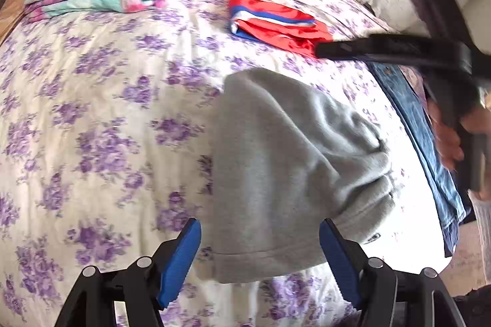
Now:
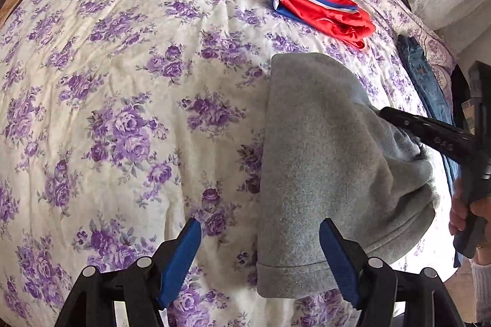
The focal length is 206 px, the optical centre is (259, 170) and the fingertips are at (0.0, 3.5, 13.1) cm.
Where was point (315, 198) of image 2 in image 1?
[256, 195]
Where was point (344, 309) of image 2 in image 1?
[315, 302]
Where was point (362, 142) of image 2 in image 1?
[296, 143]
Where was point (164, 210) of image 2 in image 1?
[138, 210]
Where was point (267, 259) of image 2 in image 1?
[218, 248]
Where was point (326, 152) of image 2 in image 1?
[263, 155]
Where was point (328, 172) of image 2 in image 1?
[267, 172]
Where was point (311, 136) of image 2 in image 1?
[250, 142]
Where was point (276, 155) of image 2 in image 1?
[221, 161]
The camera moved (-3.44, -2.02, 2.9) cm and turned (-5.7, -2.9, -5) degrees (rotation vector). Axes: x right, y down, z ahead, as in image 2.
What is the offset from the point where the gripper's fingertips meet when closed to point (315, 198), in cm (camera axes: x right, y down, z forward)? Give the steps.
Same point in image 1: (256, 195)
Lens distortion: small
With the camera's turn undone = (256, 195) rotated by (5.7, 2.9, 5) degrees = (265, 175)
Parallax in x = 265 - 315 = -50 px
Pixels from centre = 265 - 259 = 6 px
Depth = (focal length · move right - pixels from centre · move ahead) / parallax = (206 · (-3.44) - 6 · 2.9) / (-50) = (-708.64 - 17.4) / (-50) = -726.04 / (-50) = 14.5 cm
Right of the camera = (x - centre x) · depth / focal length = (315 - 259) · 14.5 / 206 = 3.9 cm
Down from the camera = (y - centre y) · depth / focal length = (198 - 170) · 14.5 / 206 = 2.0 cm
Offset = (right, down, depth) - fingertips = (3.9, 2.0, 14.5) - (0.0, 3.5, 13.1) = (3.9, -1.5, 1.4) cm
Between the fingers? no
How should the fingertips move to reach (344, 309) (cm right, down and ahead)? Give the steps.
Same point in image 1: (315, 302)
Lens distortion: too large to triangulate
Estimated depth ≈ 18.5 cm
Right of the camera ≈ 9.9 cm
Down from the camera ≈ 16.3 cm
Offset = (right, down, depth) - fingertips = (9.9, 16.3, 18.5) - (0.0, 3.5, 13.1) = (9.9, 12.8, 5.4) cm
Between the fingers? no
